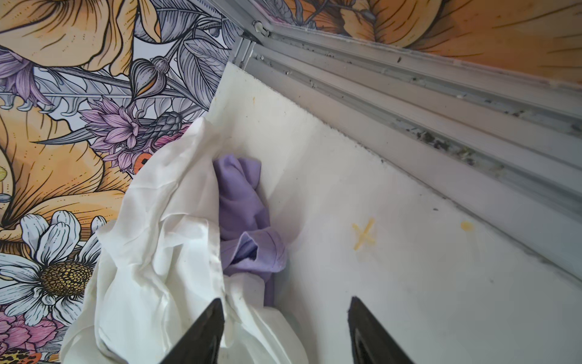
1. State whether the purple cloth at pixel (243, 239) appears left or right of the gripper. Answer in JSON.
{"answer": "left"}
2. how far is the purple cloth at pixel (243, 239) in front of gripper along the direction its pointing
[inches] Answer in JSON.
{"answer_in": 2.1}
